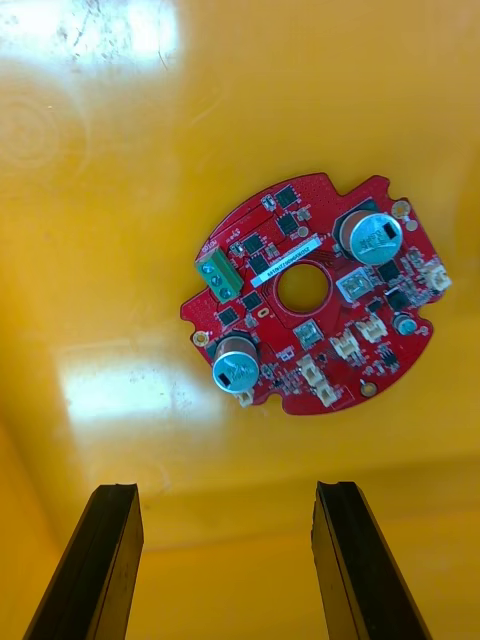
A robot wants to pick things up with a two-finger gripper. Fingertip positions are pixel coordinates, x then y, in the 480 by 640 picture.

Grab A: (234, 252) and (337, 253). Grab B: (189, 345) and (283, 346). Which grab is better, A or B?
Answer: B

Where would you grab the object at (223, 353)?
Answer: [[186, 359], [286, 351]]

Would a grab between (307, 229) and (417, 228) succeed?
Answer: Yes

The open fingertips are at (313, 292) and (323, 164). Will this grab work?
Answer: No

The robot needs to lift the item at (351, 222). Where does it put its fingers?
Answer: [[330, 280], [394, 178]]

